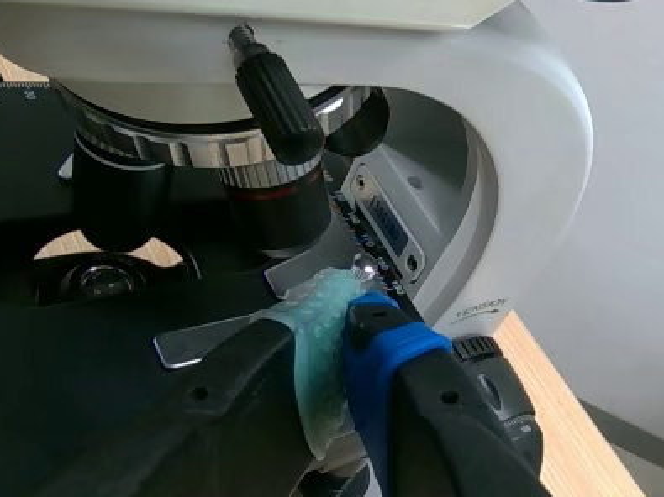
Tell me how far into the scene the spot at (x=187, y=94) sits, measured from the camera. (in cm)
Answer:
13.0 cm.
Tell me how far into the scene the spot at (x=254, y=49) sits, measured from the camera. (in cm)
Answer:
11.1 cm.
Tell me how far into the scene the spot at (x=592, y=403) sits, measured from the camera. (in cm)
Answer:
140.2 cm.
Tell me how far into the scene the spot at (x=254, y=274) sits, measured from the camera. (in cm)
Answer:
19.0 cm.
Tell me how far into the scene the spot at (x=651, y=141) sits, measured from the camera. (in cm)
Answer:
98.8 cm.
